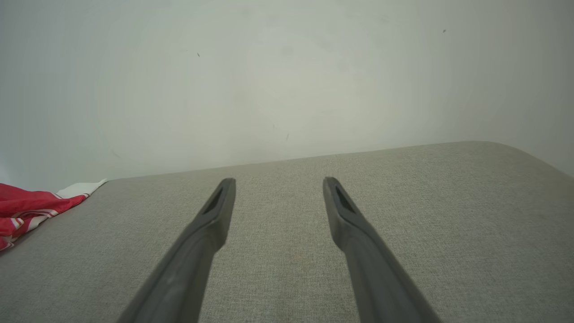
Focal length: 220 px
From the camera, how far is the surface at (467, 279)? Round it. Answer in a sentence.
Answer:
The surface at (467, 279) has a depth from the camera of 18 cm.
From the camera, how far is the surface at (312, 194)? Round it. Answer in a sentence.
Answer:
The surface at (312, 194) has a depth from the camera of 32 cm.
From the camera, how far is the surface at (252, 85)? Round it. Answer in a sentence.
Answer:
The surface at (252, 85) has a depth from the camera of 55 cm.
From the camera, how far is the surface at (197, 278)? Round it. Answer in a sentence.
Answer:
The surface at (197, 278) has a depth from the camera of 7 cm.
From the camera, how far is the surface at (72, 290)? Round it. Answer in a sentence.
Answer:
The surface at (72, 290) has a depth from the camera of 24 cm.
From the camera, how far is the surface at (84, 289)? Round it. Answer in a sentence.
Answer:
The surface at (84, 289) has a depth from the camera of 24 cm.
